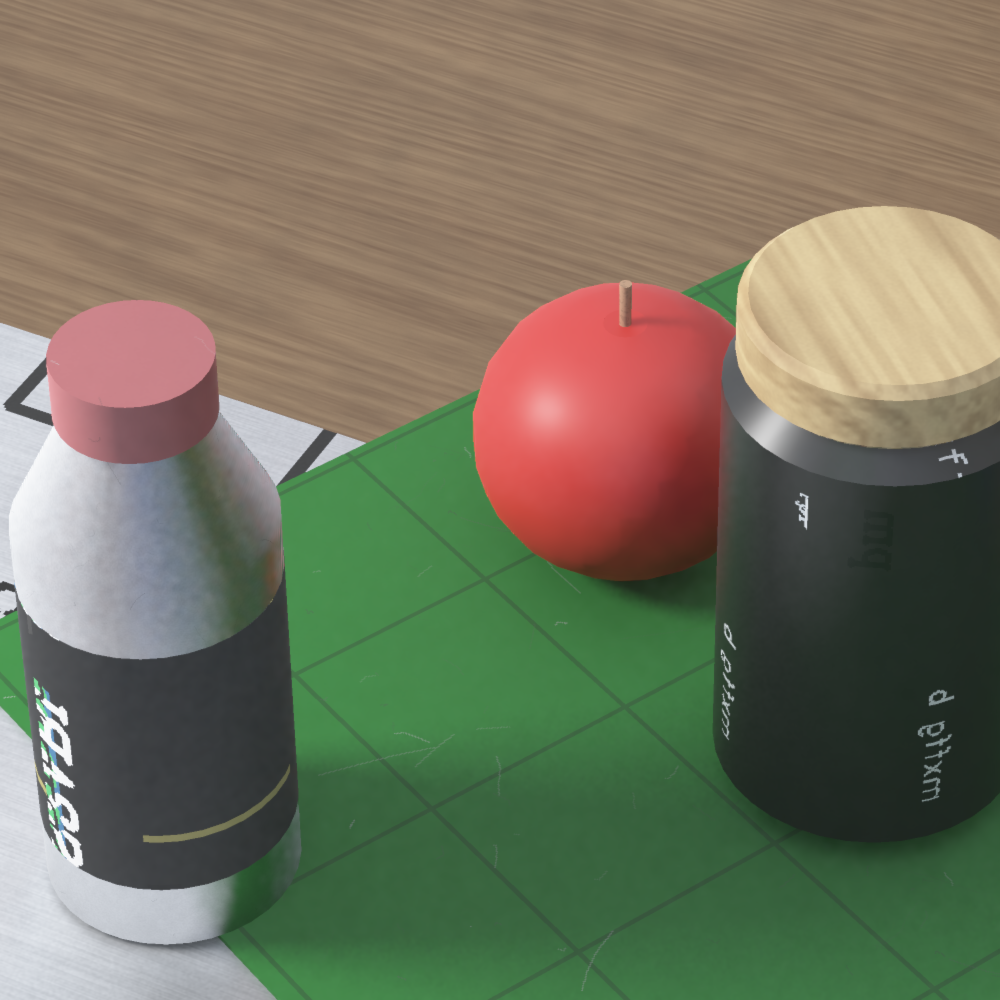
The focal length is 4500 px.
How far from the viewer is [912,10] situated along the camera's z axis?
272.6 centimetres

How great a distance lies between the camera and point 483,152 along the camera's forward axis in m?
2.625

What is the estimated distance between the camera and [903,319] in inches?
32.04

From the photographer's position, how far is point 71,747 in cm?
83.3

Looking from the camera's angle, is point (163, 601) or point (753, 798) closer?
point (163, 601)

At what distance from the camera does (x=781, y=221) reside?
2572 millimetres

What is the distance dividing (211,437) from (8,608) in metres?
0.144

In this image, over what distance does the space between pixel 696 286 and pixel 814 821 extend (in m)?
0.179

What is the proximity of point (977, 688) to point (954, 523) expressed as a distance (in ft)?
0.151

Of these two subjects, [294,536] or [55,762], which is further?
[294,536]

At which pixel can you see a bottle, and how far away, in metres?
[155,637], 0.808 metres

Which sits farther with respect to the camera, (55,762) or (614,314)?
(614,314)

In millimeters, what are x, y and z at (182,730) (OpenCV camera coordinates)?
(-58, 42, 824)

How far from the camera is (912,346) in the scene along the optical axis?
2.651ft

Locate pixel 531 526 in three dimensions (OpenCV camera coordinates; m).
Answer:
(0.006, 0.005, 0.913)

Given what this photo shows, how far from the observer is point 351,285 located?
2533mm

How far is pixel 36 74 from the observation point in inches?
105.84

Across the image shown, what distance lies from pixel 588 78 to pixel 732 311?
5.539 ft
